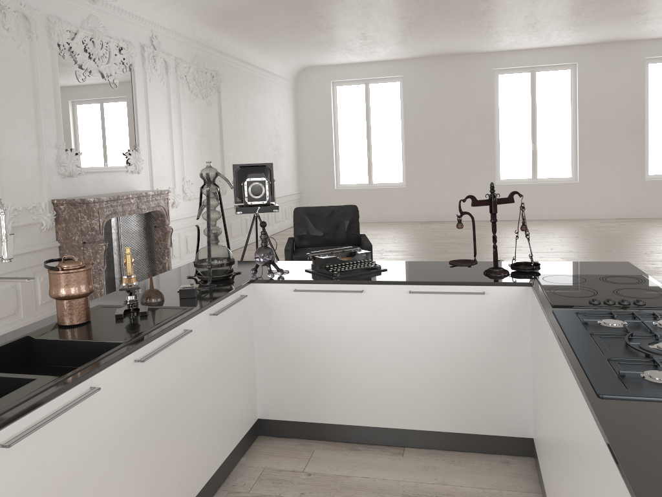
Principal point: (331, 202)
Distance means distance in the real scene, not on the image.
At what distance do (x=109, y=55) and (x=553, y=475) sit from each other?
6.40 meters

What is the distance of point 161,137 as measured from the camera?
786 centimetres

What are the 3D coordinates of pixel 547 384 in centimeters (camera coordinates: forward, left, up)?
(225, -85, -71)

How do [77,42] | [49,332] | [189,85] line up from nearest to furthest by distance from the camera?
1. [49,332]
2. [77,42]
3. [189,85]

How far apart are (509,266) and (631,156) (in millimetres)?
10981

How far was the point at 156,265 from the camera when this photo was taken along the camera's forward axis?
7.11m

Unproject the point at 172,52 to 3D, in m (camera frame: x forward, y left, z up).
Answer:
(8.23, 2.28, 2.17)

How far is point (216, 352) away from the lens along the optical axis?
269 centimetres

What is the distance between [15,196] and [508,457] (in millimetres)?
4734

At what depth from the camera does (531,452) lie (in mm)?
2854

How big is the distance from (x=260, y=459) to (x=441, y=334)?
1129 mm

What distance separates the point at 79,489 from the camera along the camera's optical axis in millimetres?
1737

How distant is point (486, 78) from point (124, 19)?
8.55 m

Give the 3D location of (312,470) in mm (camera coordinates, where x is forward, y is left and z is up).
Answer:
(2812, 91, -1318)

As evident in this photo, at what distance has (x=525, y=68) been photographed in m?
13.0

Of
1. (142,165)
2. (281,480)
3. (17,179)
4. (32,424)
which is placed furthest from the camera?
(142,165)

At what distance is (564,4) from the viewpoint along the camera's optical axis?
29.6 ft

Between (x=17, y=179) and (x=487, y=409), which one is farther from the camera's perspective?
(x=17, y=179)

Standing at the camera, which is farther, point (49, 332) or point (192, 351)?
point (192, 351)

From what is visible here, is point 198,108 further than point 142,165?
Yes

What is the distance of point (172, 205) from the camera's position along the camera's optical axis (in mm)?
8115

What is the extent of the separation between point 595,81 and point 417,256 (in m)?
6.77

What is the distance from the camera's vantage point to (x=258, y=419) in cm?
319
